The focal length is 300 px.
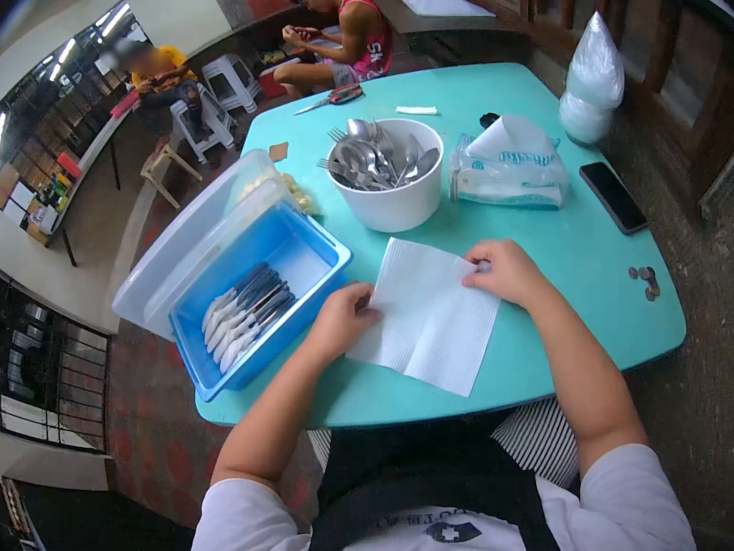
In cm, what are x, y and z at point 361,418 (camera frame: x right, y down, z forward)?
(-0.8, 19.5, 36.9)

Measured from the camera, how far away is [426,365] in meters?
0.378

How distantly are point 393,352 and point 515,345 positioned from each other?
0.567ft

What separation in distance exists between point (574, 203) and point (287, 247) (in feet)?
1.762

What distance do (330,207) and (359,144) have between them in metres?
0.161

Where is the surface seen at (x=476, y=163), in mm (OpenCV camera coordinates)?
(165, -171, 401)

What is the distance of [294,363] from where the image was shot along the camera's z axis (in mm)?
339

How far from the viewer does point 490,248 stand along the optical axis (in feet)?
1.174

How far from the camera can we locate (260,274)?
515mm

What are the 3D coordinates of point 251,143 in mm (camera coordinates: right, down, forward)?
(-339, -386, 747)

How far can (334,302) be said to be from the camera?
377 mm

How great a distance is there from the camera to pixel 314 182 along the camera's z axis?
0.612m

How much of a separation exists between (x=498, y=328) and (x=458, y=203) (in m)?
0.234

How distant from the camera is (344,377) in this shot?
1.299 ft

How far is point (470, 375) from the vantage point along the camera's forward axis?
0.355 meters

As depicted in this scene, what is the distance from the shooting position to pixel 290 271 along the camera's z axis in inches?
20.14

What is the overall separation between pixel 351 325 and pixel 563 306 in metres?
0.280
